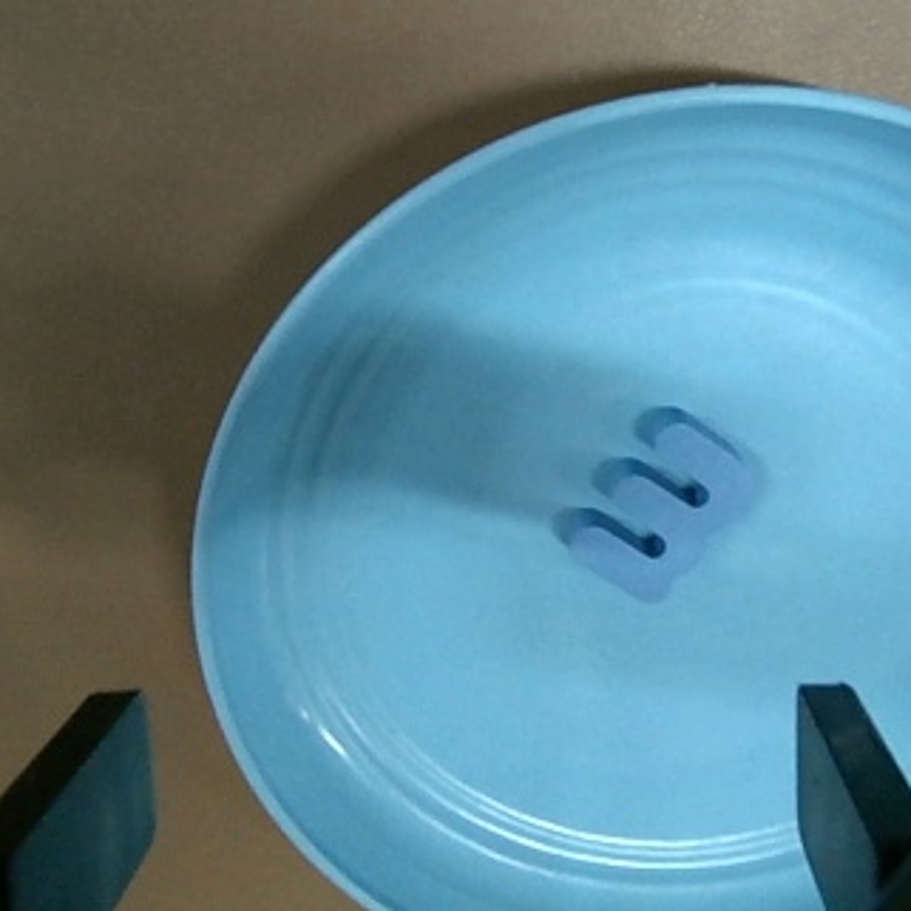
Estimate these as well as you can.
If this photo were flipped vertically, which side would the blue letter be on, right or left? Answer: right
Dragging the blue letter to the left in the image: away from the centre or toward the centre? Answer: toward the centre
